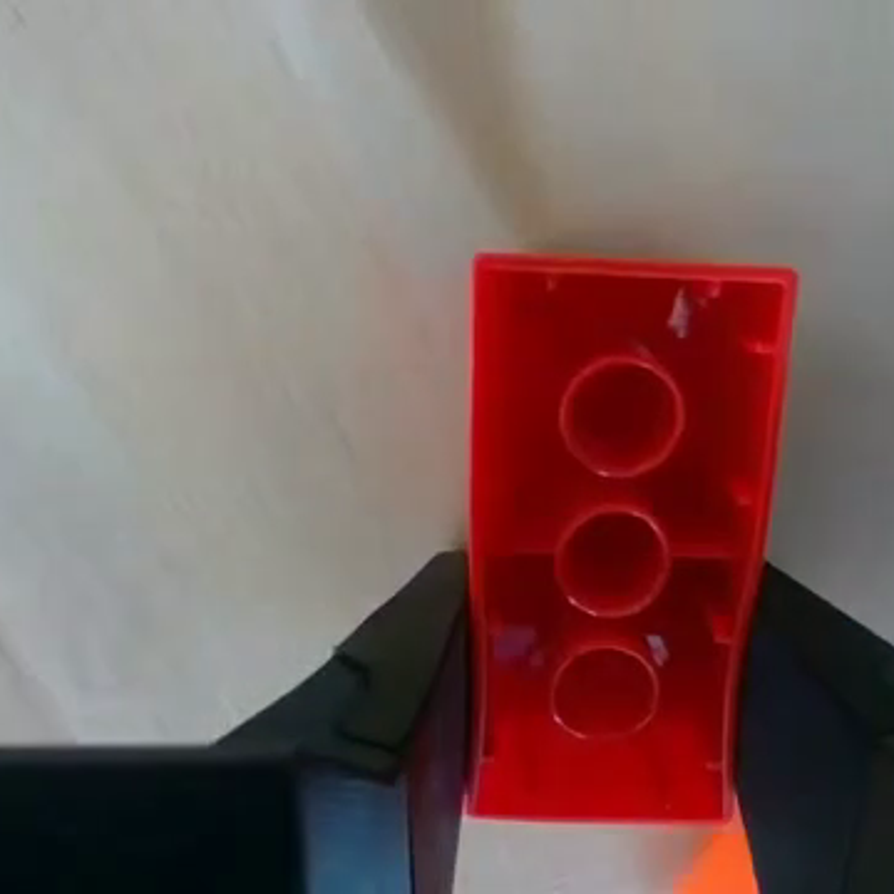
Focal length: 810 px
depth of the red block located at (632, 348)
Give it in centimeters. 8.0 centimeters
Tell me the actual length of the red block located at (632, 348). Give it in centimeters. 6.1 centimeters
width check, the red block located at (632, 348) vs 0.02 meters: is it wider yes
